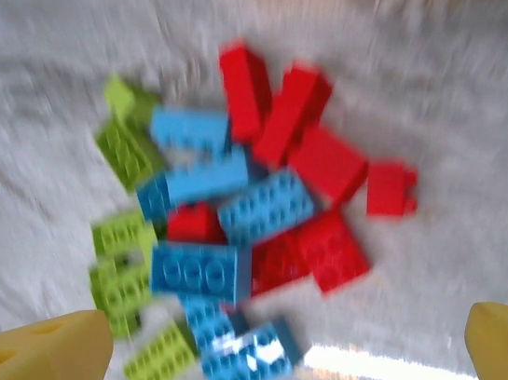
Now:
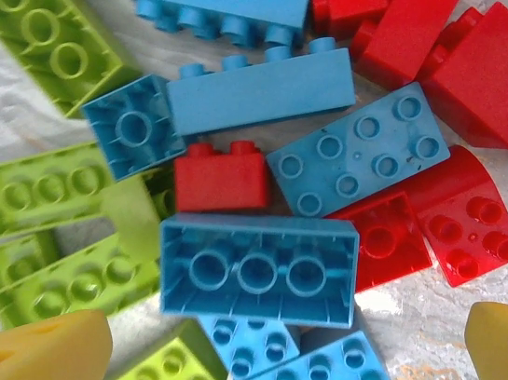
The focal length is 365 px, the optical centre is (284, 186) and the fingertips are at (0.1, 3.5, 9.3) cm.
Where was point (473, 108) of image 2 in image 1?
[311, 180]
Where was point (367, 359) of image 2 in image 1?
[274, 341]
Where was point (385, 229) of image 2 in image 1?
[278, 257]
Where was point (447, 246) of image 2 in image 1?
[316, 268]
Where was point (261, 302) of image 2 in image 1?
[203, 295]
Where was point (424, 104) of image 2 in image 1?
[297, 178]
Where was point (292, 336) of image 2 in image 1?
[232, 323]
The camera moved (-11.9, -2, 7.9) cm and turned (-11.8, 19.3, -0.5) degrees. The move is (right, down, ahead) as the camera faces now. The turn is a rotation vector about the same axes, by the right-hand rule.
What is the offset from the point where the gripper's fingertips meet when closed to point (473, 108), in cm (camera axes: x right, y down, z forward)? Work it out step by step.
Same point in image 1: (311, 180)
Lens distortion: small
Without the rotation = (311, 180) rotated by (11.8, -19.3, 0.5) degrees = (185, 101)
Disparity in x = 185 − 473 = -288 px
Pixels from centre = 185 − 284 = -99 px
Depth = (focal length × move right − pixels from centre × move ahead) / disparity = (365 × (-11.9) − (-99) × 7.9) / (-288) = (-4343.5 − (-782.1)) / (-288) = -3561.4 / (-288) = 12.4 cm
Right of the camera = (x − centre x) × depth / focal length = (473 − 284) × 12.4 / 365 = 6.4 cm
Down from the camera = (y − centre y) × depth / focal length = (108 − 186) × 12.4 / 365 = -2.6 cm
Offset = (right, down, depth) − fingertips = (6.4, -2.6, 12.4) − (0.1, 3.5, 9.3) = (6.3, -6.1, 3.1) cm
Between the fingers? no
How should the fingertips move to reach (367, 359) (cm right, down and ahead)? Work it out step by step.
Same point in image 1: (274, 341)
Lens distortion: small
Without the rotation = (274, 341) rotated by (11.8, -19.3, 0.5) degrees = (148, 264)
Disparity in x = 148 − 367 = -219 px
Pixels from centre = 148 − 284 = -136 px
Depth = (focal length × move right − pixels from centre × move ahead) / disparity = (365 × (-11.9) − (-136) × 7.9) / (-219) = (-4343.5 − (-1074.4)) / (-219) = -3269.1 / (-219) = 14.9 cm
Right of the camera = (x − centre x) × depth / focal length = (367 − 284) × 14.9 / 365 = 3.4 cm
Down from the camera = (y − centre y) × depth / focal length = (359 − 186) × 14.9 / 365 = 7.1 cm
Offset = (right, down, depth) − fingertips = (3.4, 7.1, 14.9) − (0.1, 3.5, 9.3) = (3.3, 3.6, 5.6) cm
Between the fingers? no
